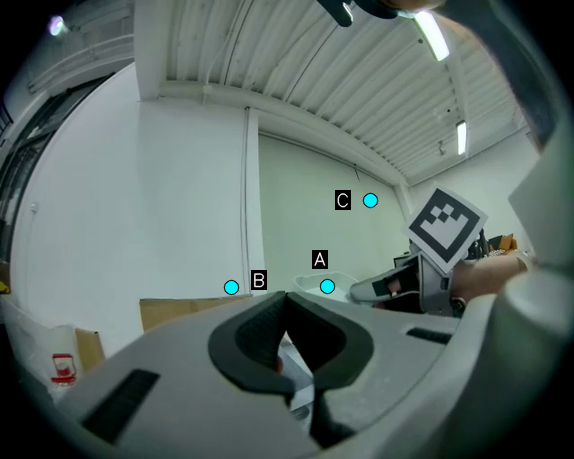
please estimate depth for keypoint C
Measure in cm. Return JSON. {"result_cm": 220.7}
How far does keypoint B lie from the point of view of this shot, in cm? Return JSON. {"result_cm": 68.7}
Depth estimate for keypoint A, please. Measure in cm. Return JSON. {"result_cm": 21.6}
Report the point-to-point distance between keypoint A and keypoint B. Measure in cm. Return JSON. {"result_cm": 64.6}
